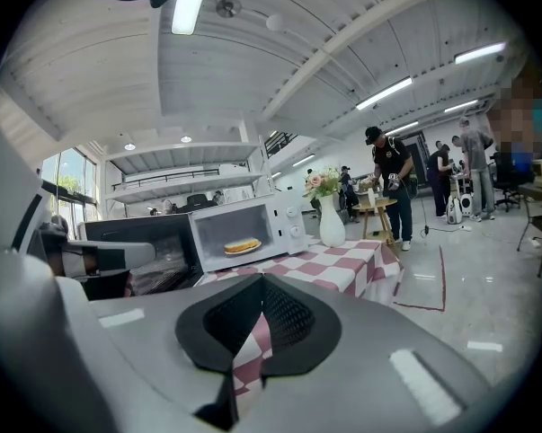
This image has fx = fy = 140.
Of the surface at (288, 174) and the sandwich seen at (242, 246), the one with the larger depth is the surface at (288, 174).
Of the surface at (326, 234) and the surface at (277, 112), the one with the larger depth is the surface at (277, 112).
Of the surface at (278, 307) and the surface at (364, 285), the one with the larger depth is the surface at (364, 285).
Of the surface at (356, 246) and the surface at (346, 109), the one with the larger depth is the surface at (346, 109).
The distance from the sandwich seen at (242, 246) to the surface at (356, 246) is 42.6 centimeters.
The vector from the surface at (364, 285) to the surface at (288, 174) has a length of 489.8 centimeters.
